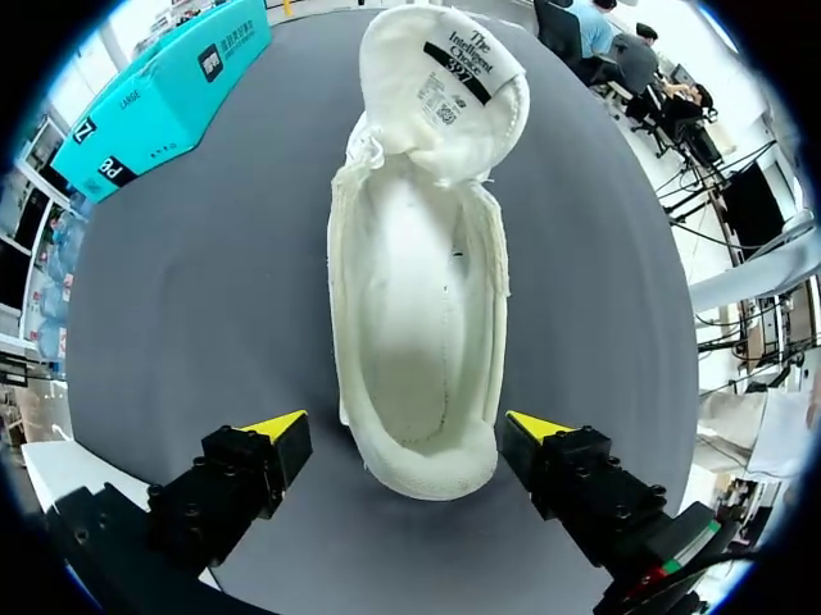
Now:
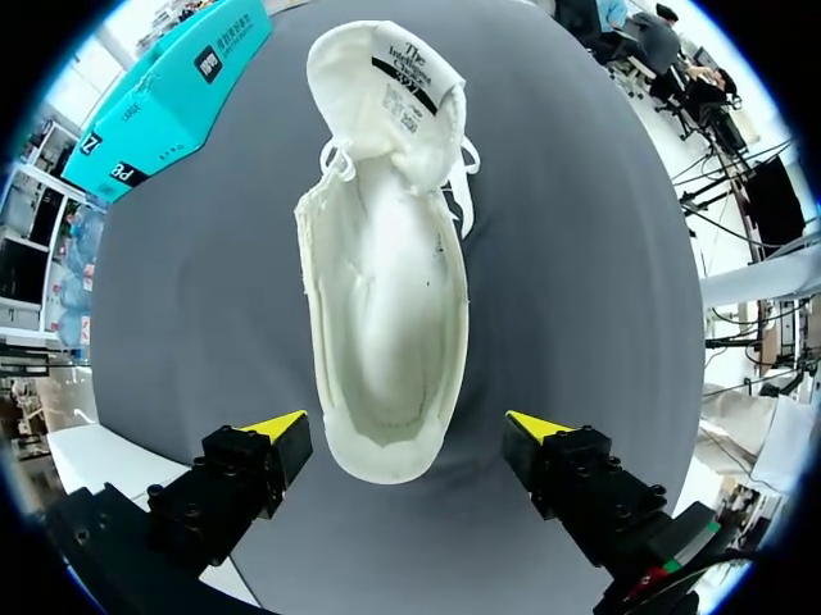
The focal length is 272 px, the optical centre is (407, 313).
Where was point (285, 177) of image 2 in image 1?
[282, 180]
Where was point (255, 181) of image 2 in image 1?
[251, 182]
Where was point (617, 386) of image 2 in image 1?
[614, 385]
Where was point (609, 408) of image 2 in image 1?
[609, 407]
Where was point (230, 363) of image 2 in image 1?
[216, 370]
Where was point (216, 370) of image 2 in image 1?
[200, 378]
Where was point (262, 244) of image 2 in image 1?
[256, 245]
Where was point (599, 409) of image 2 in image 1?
[599, 408]
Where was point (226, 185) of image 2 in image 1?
[220, 185]
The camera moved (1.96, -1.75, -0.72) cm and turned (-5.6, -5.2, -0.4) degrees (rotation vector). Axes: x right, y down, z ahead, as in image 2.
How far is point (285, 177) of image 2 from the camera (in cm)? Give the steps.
Same point in image 1: (282, 180)
Lens distortion: too large to triangulate
Depth by eye ≈ 22.3 cm
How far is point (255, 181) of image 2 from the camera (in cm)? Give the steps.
Same point in image 1: (251, 182)
Lens distortion: too large to triangulate
Depth by eye ≈ 22.3 cm
